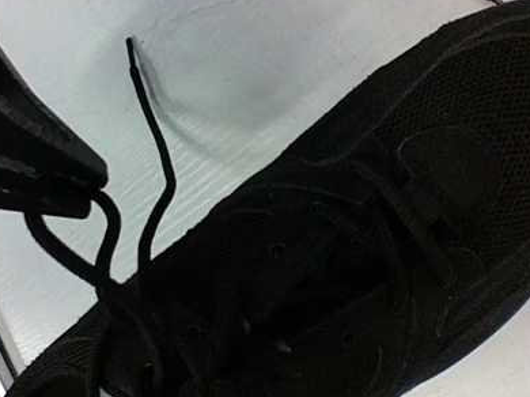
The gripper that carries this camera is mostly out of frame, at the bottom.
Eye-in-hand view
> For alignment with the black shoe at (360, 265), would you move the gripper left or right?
Hmm, right.
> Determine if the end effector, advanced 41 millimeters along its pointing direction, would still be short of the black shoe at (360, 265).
No
